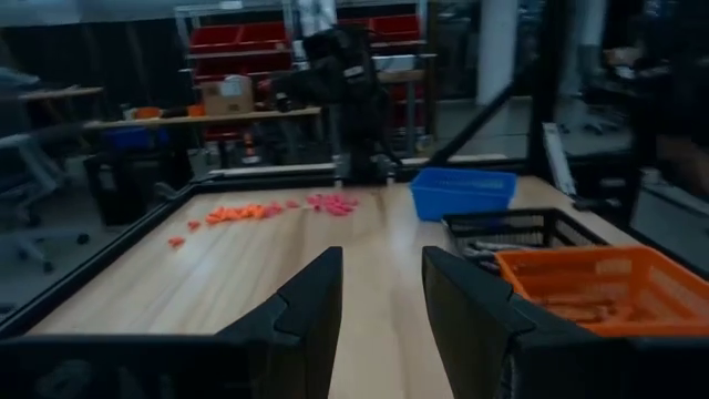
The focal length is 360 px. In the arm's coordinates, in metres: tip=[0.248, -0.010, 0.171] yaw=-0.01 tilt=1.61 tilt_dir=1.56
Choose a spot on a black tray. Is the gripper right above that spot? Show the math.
Black tray: at (525, 227)
Where the gripper would land: below the picture
Gap right in the picture: about 0.198 m
Gap up in the picture: about 0.332 m
Picture right, in the arm's axes = (cos(yaw), sin(yaw)) = (cos(-0.01), sin(-0.01)) = (1.000, -0.010)
Picture up, in the arm's axes = (-sin(yaw), cos(yaw)) = (0.010, 1.000)
Move = gap right * picture right + gap up * picture up = 0.198 * (1.000, -0.010) + 0.332 * (0.010, 1.000) = (0.201, 0.330) m
Goal = tip + move = (0.248, -0.010) + (0.201, 0.330) = (0.449, 0.320) m
Length of the move = sqrt(0.201^2 + 0.330^2) = 0.386 m
Lined up (within 0.02 m)? 0.386 >= 0.02, so no
